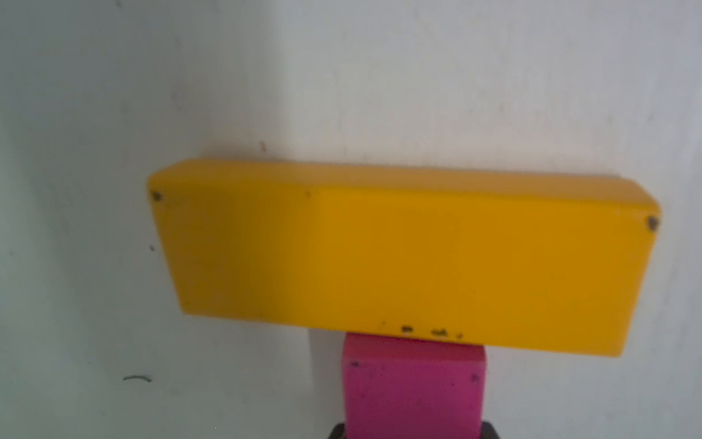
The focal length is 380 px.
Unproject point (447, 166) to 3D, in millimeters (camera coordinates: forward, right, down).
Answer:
(74, 20, -10)

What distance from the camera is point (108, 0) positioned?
8.2cm

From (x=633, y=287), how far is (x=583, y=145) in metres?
0.025

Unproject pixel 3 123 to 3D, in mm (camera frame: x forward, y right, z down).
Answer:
(102, -77, -20)

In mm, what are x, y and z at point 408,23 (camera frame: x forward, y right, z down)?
(66, 11, -32)

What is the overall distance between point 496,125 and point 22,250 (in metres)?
0.126

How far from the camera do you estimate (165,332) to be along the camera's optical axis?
0.384ft

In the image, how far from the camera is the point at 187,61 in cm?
8.2

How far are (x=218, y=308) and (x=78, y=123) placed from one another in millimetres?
50

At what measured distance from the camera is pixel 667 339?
0.074 m

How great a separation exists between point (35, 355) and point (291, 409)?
0.273ft

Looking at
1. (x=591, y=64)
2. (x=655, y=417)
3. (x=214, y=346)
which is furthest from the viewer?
(x=214, y=346)

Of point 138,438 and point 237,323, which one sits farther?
point 138,438

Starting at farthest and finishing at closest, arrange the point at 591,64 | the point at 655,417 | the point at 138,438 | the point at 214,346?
the point at 138,438
the point at 214,346
the point at 655,417
the point at 591,64

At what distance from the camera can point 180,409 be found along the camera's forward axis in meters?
0.130

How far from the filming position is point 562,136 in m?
0.065

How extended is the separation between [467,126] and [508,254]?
0.024 m

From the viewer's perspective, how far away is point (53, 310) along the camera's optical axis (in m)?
0.125

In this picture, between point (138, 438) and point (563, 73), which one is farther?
point (138, 438)

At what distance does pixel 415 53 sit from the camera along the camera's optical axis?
6.8 cm

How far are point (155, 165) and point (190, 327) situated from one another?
44mm

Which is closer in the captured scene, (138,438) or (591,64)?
(591,64)

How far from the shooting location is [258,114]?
0.082m
